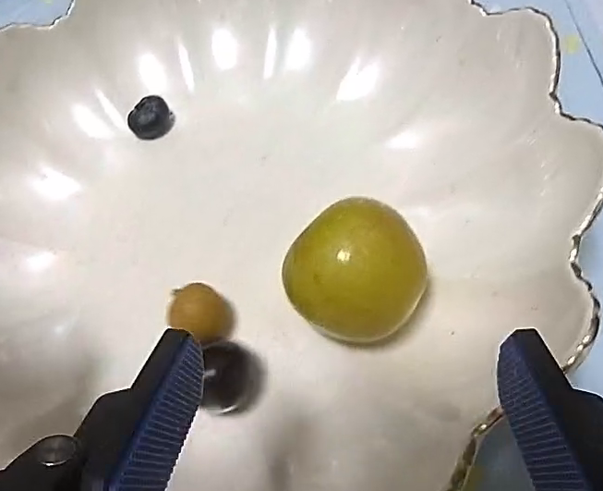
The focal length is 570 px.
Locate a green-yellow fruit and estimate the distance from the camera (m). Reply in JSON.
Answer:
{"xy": [354, 269], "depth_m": 0.173}

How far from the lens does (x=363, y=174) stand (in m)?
0.245

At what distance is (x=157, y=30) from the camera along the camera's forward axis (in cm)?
27.5

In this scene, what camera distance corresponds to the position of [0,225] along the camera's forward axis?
0.243m

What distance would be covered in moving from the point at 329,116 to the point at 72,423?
17.6 centimetres

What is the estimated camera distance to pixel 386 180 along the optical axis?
241mm

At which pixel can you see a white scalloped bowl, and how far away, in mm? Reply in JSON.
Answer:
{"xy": [250, 66], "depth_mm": 277}

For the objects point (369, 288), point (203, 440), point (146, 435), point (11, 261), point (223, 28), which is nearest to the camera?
point (146, 435)

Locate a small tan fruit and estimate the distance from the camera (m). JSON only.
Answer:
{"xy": [201, 311], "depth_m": 0.208}

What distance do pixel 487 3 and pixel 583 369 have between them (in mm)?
209

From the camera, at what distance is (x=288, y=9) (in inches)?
10.41

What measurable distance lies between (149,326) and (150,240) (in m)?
0.042

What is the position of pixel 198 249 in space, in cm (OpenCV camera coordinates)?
(-4.4, 0.2, 24.0)

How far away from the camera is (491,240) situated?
20.1cm

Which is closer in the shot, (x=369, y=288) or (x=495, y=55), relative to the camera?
(x=369, y=288)

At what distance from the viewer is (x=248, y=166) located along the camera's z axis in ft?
0.845

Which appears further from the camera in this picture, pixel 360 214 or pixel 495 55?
pixel 495 55

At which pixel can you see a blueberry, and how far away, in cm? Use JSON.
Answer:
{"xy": [150, 116], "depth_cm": 26.6}

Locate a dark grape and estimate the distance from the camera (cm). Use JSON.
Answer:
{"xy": [229, 377], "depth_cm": 19.0}

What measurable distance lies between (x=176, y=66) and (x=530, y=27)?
6.99 inches

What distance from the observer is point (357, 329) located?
0.582 feet

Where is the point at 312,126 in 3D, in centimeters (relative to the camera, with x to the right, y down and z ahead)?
(0.5, -5.6, 26.2)
